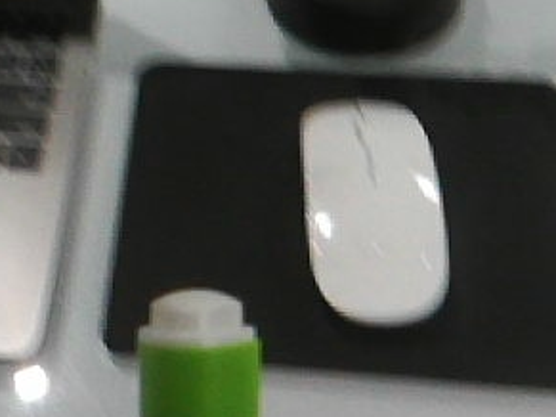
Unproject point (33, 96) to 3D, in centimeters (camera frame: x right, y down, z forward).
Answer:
(-12.1, -5.6, 46.2)

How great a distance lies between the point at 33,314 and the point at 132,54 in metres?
0.17

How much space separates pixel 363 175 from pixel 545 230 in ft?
0.29

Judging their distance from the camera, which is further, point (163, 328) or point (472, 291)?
point (472, 291)

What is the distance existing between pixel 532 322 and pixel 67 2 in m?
0.28

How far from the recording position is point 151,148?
459 mm

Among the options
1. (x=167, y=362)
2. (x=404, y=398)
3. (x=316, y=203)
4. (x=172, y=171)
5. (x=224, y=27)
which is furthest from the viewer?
(x=224, y=27)

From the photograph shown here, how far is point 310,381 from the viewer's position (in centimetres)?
39.1

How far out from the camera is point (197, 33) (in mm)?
506

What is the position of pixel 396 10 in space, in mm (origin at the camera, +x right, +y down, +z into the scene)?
(57, -96, 476)

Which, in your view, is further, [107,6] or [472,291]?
[107,6]

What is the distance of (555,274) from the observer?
16.76 inches

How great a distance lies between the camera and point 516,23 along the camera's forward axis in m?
0.52

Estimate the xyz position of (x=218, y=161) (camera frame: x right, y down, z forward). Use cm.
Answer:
(-2.9, -2.3, 45.6)

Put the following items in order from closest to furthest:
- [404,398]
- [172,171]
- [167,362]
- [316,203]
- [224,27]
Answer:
1. [167,362]
2. [404,398]
3. [316,203]
4. [172,171]
5. [224,27]

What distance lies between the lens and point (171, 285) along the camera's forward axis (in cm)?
41.3

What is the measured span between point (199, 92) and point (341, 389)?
174 millimetres

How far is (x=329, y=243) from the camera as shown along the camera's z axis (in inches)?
15.94

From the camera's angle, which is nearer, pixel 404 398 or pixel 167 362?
pixel 167 362

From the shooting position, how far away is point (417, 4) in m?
0.48

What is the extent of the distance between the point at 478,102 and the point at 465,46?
40 millimetres

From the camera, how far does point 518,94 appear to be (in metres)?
0.49

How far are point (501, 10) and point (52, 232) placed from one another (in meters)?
0.27
